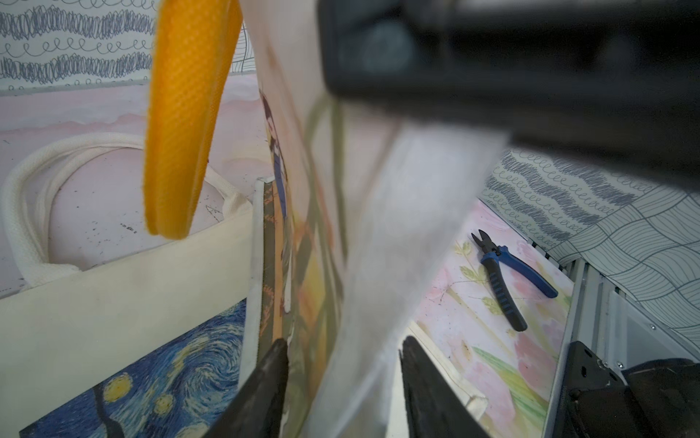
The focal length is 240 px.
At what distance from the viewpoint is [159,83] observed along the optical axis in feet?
0.24

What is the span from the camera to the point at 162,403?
19.2 cm

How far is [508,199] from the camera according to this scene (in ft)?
1.81

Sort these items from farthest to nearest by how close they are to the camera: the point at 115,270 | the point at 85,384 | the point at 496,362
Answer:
the point at 496,362
the point at 115,270
the point at 85,384

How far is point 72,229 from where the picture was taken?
25.3cm

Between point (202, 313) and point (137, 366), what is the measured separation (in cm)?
5.7

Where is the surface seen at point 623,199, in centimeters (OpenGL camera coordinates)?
(47.7, 2.1, -42.0)

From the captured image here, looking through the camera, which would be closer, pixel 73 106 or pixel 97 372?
pixel 97 372

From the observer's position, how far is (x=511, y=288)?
39.1cm

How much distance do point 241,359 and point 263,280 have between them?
74mm

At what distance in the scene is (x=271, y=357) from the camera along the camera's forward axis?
0.269 feet

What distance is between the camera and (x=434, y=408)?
0.211 ft

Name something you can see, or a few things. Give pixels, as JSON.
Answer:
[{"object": "loose white cloth", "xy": [397, 227]}]

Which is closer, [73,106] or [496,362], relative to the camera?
[496,362]

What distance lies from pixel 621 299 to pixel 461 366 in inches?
15.85

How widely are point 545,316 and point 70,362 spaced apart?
55.9cm

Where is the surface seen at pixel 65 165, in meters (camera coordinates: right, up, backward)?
(-0.330, 0.052, -0.289)

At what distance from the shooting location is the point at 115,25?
36.6 cm
